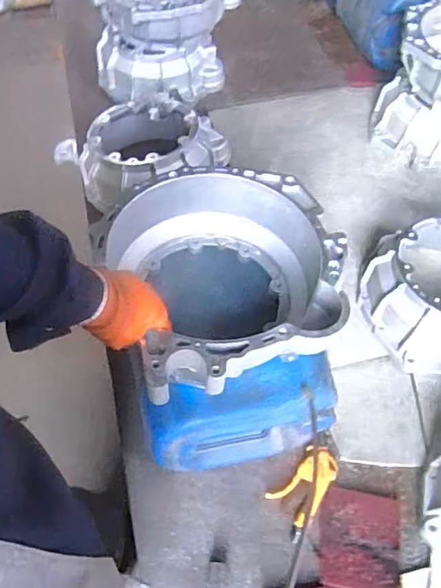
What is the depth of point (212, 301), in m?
0.673
